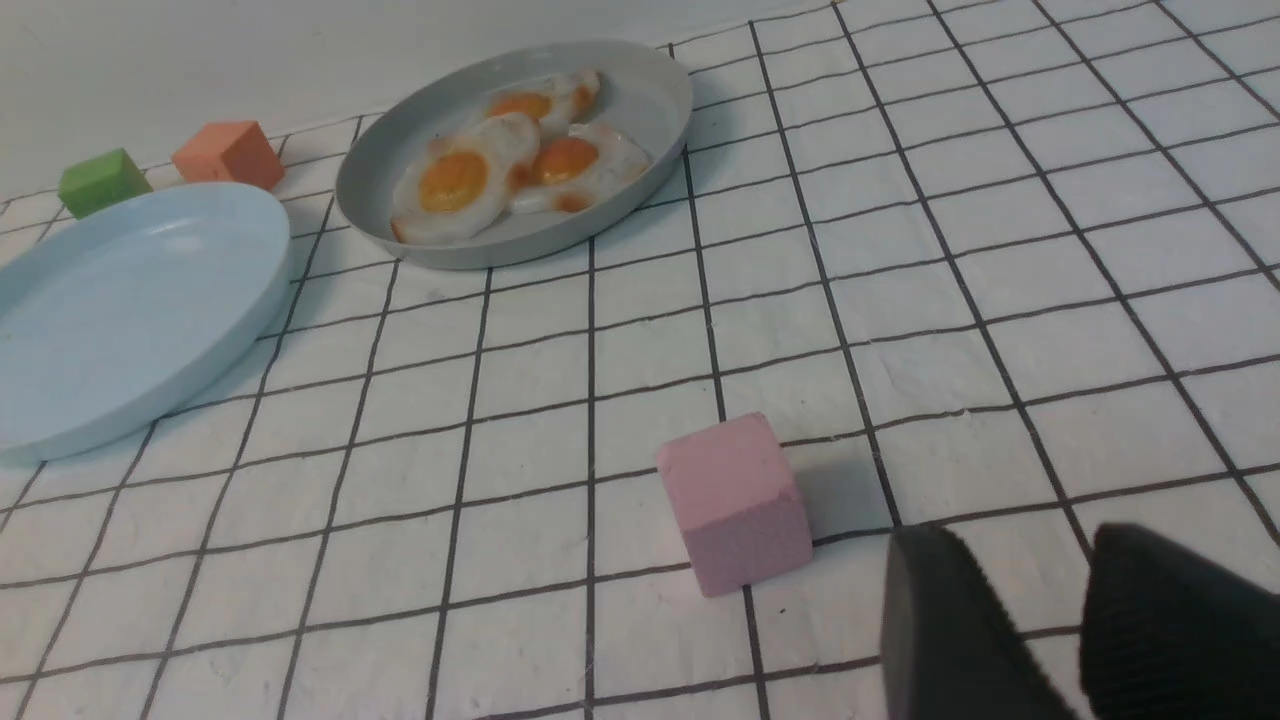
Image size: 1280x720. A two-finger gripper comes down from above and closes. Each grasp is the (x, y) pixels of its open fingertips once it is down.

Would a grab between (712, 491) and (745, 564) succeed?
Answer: No

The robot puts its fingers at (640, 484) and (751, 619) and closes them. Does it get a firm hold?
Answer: Yes

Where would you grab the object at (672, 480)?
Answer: [[648, 553], [827, 493]]

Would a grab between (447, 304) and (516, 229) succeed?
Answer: Yes

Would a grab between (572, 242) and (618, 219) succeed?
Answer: No

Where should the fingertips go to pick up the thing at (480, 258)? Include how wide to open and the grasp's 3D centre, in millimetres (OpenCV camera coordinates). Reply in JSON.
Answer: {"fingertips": [[539, 222], [644, 241]], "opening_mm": 59, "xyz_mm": [-32, -66, 413]}

